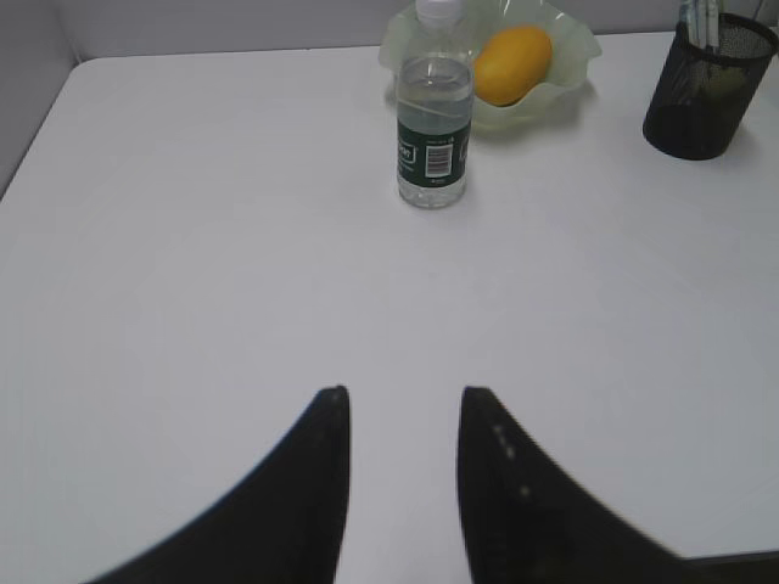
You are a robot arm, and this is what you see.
Q: how far ahead along the gripper direction is the bottle @ 435,128
Tell me briefly.
A: 343 mm from the fingertips.
Q: left or right to line up w/ the bottle @ 435,128? Tell me briefly.
A: Right, judging by the image.
